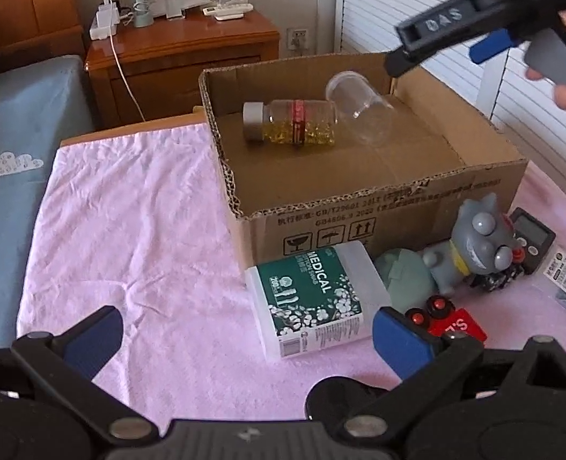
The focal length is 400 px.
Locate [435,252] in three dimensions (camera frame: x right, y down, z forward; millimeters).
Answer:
(111, 17, 275)

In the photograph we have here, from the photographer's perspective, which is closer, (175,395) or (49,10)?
(175,395)

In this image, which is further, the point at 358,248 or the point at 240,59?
the point at 240,59

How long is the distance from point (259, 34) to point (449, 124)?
649 millimetres

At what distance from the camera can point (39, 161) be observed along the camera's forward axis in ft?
1.848

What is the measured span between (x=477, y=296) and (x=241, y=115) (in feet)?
1.038

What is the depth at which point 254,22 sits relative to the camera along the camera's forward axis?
0.941m

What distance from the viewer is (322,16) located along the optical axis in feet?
4.182

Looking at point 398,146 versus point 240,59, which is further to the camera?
point 240,59

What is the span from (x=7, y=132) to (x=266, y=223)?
2.180ft

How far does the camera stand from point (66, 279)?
29.8cm

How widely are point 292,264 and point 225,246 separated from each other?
8.5 cm

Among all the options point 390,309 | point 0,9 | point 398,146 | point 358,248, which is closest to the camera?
point 390,309

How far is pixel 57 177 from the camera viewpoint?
1.280 ft

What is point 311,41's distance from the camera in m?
1.347

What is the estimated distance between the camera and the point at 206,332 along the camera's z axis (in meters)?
0.273

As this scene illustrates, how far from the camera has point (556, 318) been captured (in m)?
0.274

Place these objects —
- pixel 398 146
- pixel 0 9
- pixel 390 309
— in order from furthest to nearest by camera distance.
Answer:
pixel 0 9 → pixel 398 146 → pixel 390 309

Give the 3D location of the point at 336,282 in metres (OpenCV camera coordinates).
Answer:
(0.034, 0.034, 0.253)

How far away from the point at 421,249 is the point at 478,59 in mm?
176

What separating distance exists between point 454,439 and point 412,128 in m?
0.427

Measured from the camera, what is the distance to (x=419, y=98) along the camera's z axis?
44.2 centimetres

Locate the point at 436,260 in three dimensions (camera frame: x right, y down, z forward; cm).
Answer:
(10.8, 2.2, 26.6)
